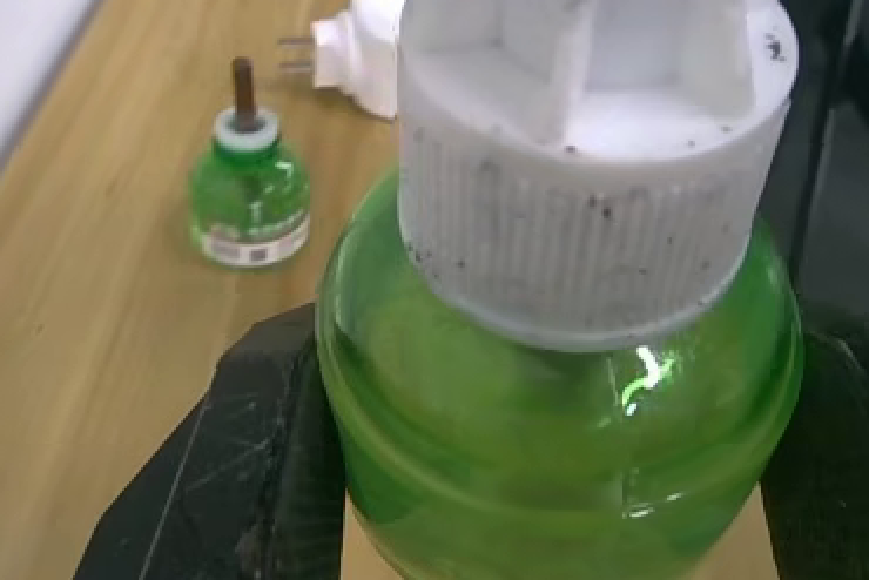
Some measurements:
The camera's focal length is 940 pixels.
1. Which image half, left or right, should the arm drop a lid in so it is on the other side from the bottle near 247,184?
right
2. Hit the white cap near 602,45 sideways toward the farthest side edge of the frame. Which way is that, right or left?
left
3. Under the rule 'ignore the bottle near 247,184 unless it is the farther of it and the white cap near 602,45 from the lens', is the bottle near 247,184 ignored?
no
4. Working rightmost-first in the camera view, which should be grasped before the other, the white cap near 602,45 or the bottle near 247,184?
the white cap
